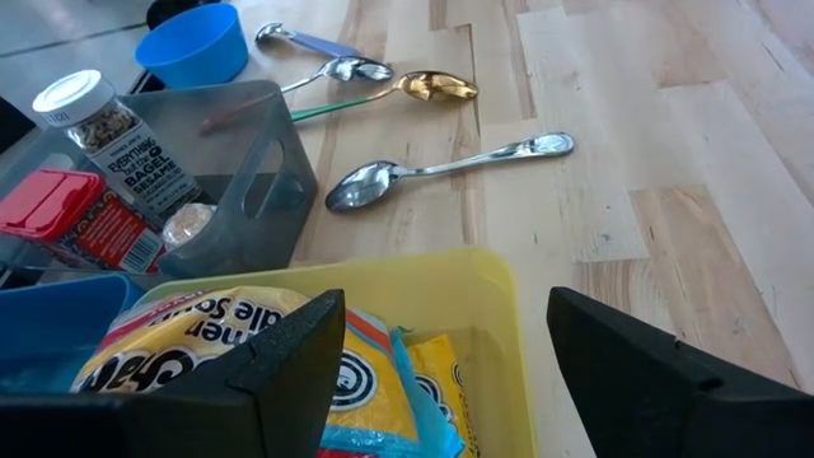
<question>The camera defines the axes x right, y up, z backward. What's the position of the spice jar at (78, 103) relative to it in cm?</question>
<answer>(-19.4, 7.5, -23.7)</answer>
